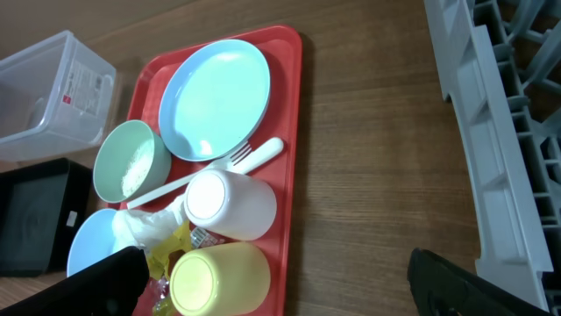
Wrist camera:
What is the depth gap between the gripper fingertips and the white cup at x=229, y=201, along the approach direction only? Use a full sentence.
Measured along the approach axis, the fingertips are short of the white cup at x=229, y=201 by 0.146 metres.
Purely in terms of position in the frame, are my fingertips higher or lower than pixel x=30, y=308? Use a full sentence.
In the frame, the fingertips appear higher than pixel x=30, y=308.
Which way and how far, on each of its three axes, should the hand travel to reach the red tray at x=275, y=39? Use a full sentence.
The displacement from the fingertips to the red tray in the end-effector frame is 0.005 metres left, 0.055 metres up and 0.363 metres forward.
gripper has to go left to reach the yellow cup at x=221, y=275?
Yes.
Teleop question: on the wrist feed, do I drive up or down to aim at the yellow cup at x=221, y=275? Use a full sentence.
In image space, the end effector points at the yellow cup at x=221, y=275 after moving down.
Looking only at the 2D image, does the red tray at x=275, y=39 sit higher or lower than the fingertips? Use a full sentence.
In the 2D image, the red tray at x=275, y=39 appears higher than the fingertips.
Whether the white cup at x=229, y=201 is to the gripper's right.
No.
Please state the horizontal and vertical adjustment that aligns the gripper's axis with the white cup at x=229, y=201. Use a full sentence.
The sideways and vertical offset from the gripper's axis to the white cup at x=229, y=201 is 0.045 metres left and 0.072 metres down.
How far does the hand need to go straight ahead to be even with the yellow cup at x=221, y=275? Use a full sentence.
The remaining forward travel before the fingers are even with the yellow cup at x=221, y=275 is 0.107 metres.
